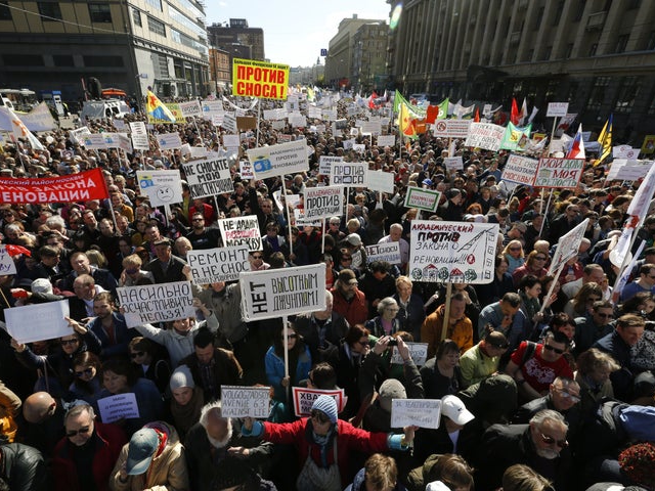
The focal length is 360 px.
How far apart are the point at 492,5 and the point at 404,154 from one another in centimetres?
4398

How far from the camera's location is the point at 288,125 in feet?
82.8

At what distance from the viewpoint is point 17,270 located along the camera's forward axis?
5.43 m

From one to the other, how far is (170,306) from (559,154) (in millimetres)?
14247

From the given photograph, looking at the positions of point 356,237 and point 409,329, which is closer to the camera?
point 409,329

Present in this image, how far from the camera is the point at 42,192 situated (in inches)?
219

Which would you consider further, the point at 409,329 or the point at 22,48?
the point at 22,48

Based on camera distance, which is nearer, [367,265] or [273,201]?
[367,265]

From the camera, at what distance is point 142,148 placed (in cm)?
1166

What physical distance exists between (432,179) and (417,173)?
50 centimetres

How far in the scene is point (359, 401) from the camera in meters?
3.92

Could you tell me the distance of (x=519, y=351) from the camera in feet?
12.8

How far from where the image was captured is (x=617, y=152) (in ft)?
42.4

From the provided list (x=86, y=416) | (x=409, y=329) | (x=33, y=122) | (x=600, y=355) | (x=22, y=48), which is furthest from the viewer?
(x=22, y=48)

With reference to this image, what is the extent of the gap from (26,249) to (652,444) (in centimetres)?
807

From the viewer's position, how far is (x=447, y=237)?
174 inches

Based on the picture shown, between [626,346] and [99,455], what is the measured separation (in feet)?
16.5

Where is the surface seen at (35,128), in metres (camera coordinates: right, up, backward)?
(-10.89, 4.37, -13.18)

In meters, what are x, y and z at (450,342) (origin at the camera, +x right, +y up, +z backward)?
(1.17, -0.92, -3.49)

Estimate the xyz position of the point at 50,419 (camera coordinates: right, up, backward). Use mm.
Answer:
(-2385, -1502, -3050)

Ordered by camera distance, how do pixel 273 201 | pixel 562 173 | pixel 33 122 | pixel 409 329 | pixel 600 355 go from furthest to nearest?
pixel 33 122 > pixel 273 201 > pixel 562 173 > pixel 409 329 > pixel 600 355

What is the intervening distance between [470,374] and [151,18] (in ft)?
205

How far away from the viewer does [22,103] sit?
31.9 m
